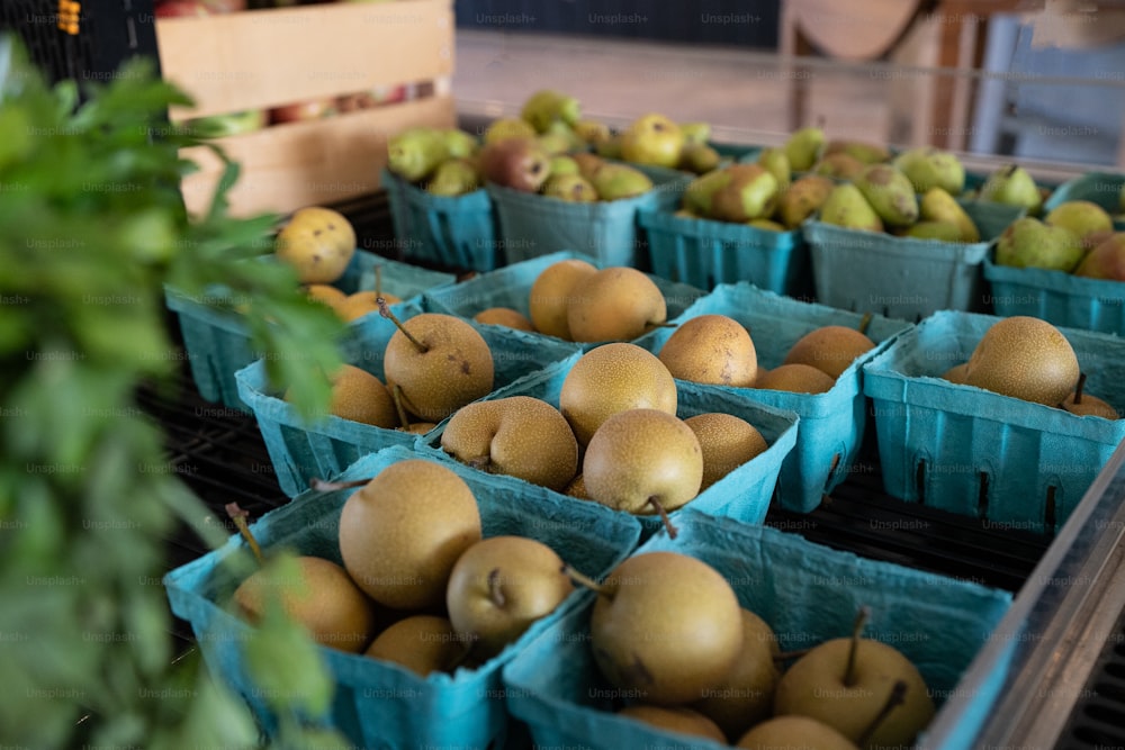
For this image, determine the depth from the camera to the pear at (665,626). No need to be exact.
0.74m.
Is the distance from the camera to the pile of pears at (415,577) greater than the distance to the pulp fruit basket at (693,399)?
No.
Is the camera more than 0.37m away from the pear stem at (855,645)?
Yes.
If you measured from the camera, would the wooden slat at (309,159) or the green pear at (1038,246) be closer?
The green pear.
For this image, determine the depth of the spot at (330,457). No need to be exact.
0.97m.
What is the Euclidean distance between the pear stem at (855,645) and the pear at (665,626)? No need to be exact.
0.09m.
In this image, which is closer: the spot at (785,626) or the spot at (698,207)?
The spot at (785,626).
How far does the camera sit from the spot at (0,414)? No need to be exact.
0.59m.
